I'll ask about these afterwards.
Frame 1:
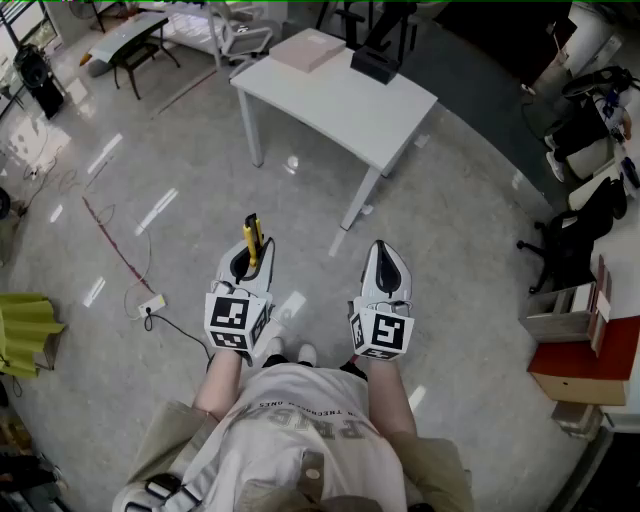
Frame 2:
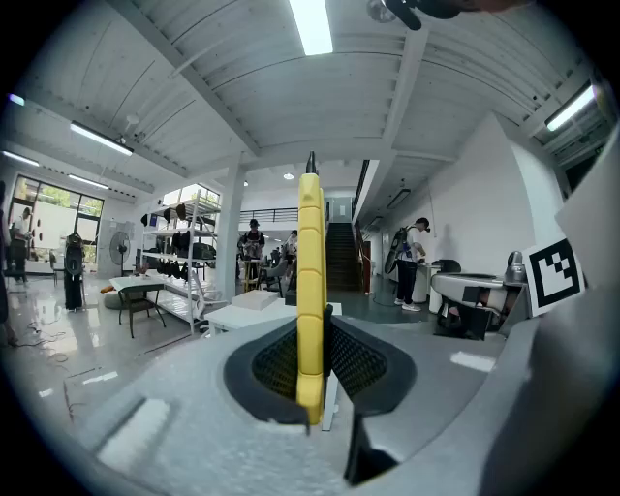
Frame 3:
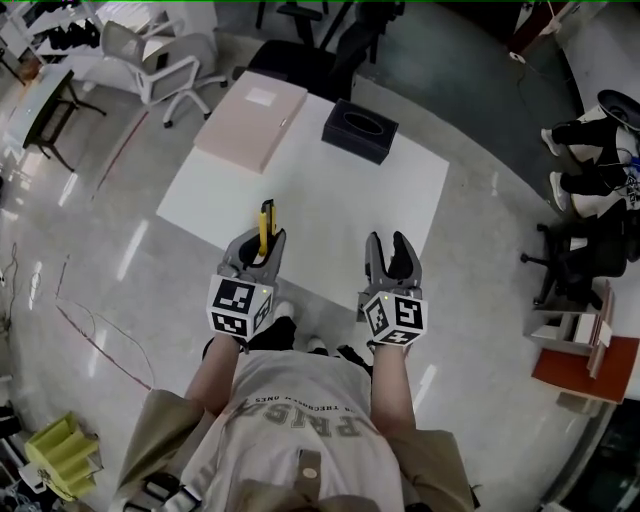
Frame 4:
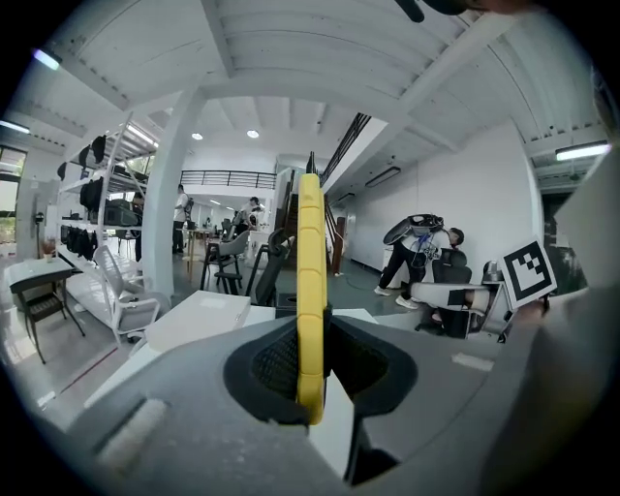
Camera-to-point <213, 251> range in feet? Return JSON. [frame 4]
{"value_ft": 4.4}

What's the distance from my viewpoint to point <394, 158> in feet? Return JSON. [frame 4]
{"value_ft": 8.2}

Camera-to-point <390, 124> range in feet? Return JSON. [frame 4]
{"value_ft": 4.7}

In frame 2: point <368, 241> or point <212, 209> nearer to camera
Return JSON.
{"value": "point <212, 209>"}

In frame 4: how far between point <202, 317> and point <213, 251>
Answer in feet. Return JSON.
{"value_ft": 3.9}

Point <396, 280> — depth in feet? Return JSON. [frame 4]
{"value_ft": 8.2}

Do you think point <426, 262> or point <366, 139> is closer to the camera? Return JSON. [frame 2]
{"value": "point <366, 139>"}

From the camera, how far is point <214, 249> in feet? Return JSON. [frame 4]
{"value_ft": 4.3}

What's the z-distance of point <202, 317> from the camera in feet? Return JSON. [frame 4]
{"value_ft": 1.2}

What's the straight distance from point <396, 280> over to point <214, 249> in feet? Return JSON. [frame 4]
{"value_ft": 9.5}

